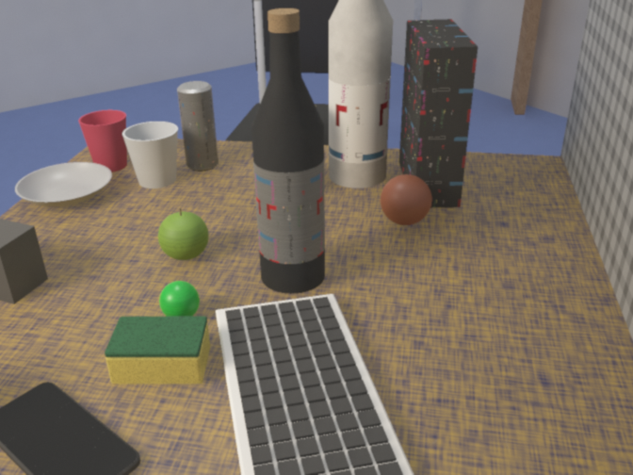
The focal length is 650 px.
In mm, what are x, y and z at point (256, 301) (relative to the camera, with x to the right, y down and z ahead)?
(-67, 71, 724)

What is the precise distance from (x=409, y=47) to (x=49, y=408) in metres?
0.662

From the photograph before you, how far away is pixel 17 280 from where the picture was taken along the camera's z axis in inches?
28.32

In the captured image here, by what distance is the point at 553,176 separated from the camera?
996mm

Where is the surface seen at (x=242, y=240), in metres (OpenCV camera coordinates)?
(-0.097, 0.004, 0.841)

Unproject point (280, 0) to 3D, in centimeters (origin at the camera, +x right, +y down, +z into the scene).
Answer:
(-12.4, -80.3, 219.4)

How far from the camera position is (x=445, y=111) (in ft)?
2.765

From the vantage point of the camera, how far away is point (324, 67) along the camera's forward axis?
2280 mm

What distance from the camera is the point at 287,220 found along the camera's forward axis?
2.257 ft

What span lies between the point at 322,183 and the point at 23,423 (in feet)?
1.218

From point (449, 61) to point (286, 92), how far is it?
0.270 meters

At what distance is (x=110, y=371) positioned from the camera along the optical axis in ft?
1.962

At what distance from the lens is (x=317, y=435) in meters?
0.535

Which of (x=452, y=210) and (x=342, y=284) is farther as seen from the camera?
(x=452, y=210)

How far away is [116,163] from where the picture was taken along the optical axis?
103.2cm

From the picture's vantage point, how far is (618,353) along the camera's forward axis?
644mm

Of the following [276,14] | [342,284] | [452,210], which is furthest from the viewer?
[452,210]

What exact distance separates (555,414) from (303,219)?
11.94 inches

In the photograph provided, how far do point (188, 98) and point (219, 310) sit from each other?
16.33 inches

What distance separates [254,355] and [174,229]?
222 mm

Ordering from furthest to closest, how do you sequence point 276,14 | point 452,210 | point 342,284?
point 452,210 → point 342,284 → point 276,14
